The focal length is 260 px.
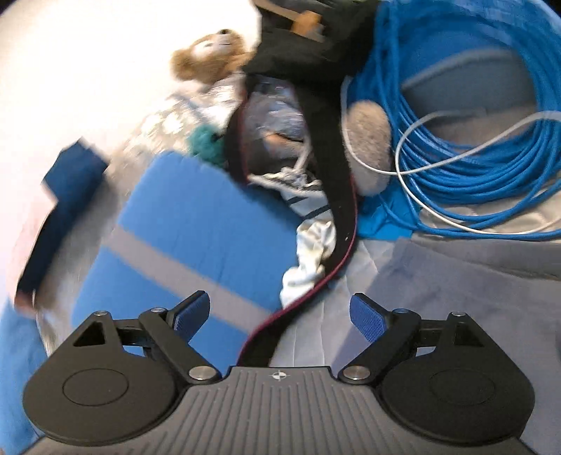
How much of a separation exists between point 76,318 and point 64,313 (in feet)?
0.412

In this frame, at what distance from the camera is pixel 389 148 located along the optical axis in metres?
0.300

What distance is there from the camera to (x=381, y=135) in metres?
0.295

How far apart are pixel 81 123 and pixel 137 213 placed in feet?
1.515

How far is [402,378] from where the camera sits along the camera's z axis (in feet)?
0.178

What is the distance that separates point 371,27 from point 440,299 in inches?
13.19

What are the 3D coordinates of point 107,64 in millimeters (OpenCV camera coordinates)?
(-546, -546, 559)

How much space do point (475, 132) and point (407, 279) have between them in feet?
0.693

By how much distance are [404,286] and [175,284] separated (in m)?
0.301

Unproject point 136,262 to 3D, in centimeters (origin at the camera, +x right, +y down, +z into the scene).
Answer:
(-21.9, 4.0, 35.9)

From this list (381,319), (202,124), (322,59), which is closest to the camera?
(381,319)

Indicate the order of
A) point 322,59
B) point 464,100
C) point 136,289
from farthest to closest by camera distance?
1. point 136,289
2. point 322,59
3. point 464,100

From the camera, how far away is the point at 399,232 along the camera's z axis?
29.4cm

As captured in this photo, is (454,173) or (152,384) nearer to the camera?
(152,384)

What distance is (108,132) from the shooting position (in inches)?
21.83

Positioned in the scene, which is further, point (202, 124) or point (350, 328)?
point (202, 124)

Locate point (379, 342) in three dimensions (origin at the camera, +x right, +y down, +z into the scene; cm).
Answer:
(3.2, 3.4, 7.4)

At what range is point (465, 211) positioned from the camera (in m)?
0.222

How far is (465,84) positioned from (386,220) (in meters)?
0.222

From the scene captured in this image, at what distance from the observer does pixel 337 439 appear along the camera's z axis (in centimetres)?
3.8

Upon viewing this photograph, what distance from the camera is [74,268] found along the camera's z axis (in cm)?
42.1

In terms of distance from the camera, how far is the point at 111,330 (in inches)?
2.87

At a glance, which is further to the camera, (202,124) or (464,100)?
(202,124)
